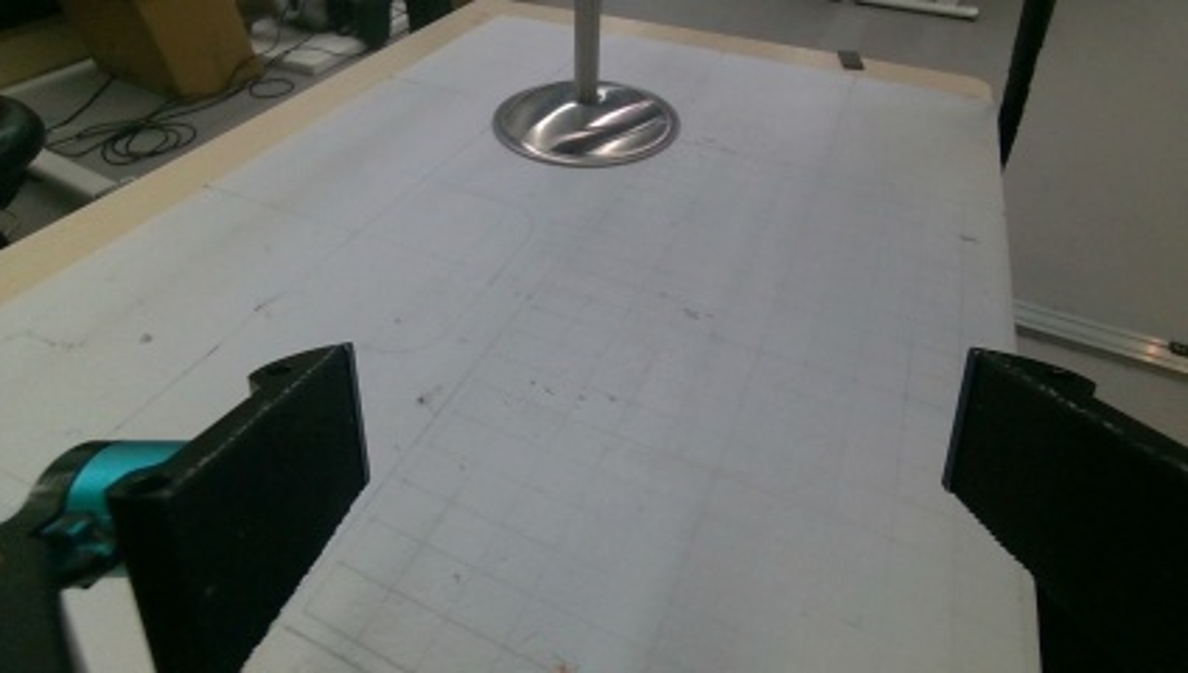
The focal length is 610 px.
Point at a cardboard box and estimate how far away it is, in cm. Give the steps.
Location: (172, 46)
Endpoints: (88, 49), (250, 49)
Apparent size = 250 - 88 = 162 px
Physical size ≈ 53.5 cm
Distance from the camera = focal length · physical size / apparent size = 610 · 53.5 / 162 = 201.5 cm
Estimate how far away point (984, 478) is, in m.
0.08
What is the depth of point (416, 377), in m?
0.29
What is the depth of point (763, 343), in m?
0.32
